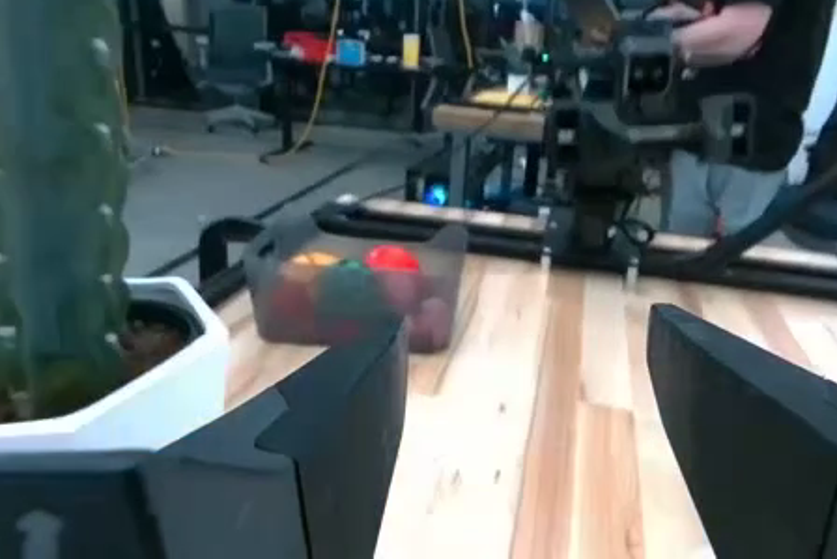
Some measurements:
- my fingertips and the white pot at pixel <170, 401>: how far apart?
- That's about 0.186 m.
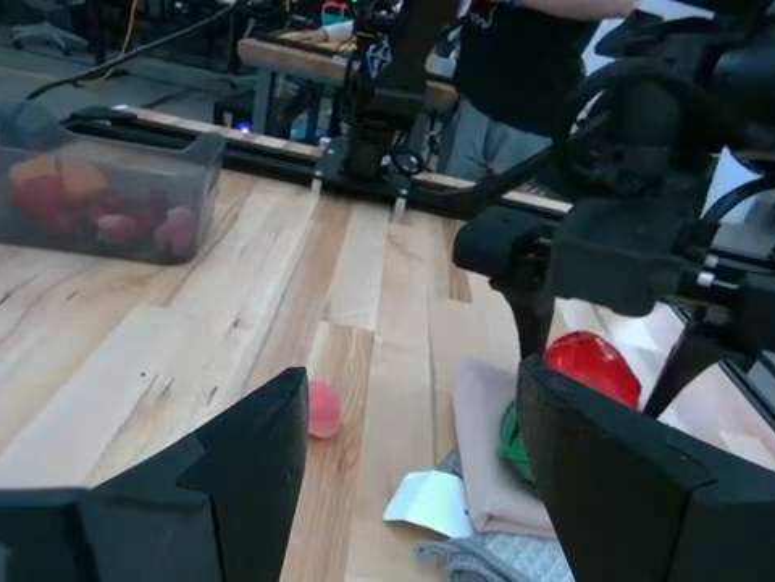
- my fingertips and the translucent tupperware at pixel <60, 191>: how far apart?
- That's about 0.385 m.
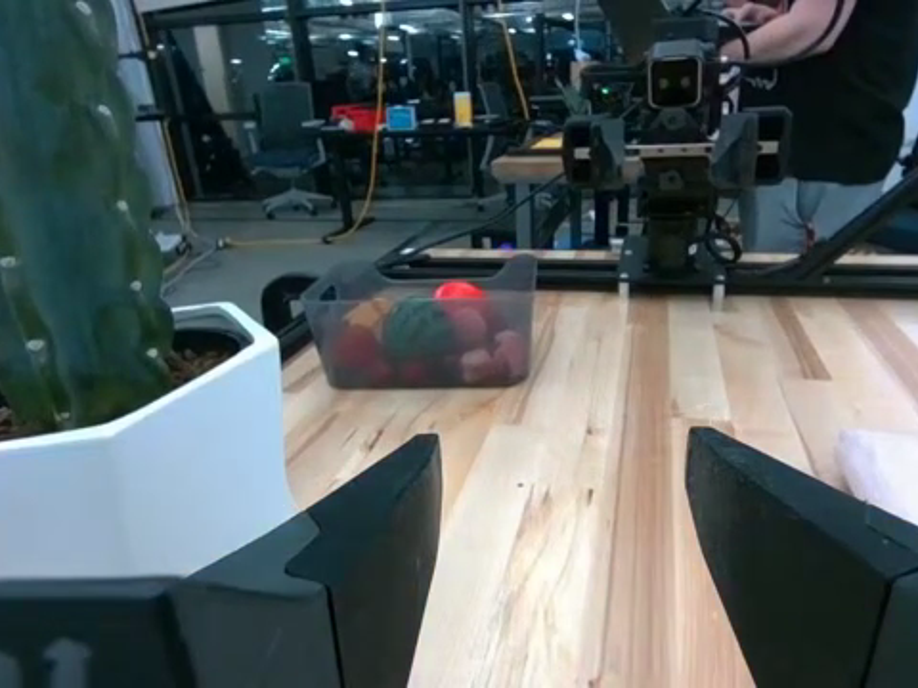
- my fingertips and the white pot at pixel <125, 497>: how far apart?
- That's about 0.161 m.
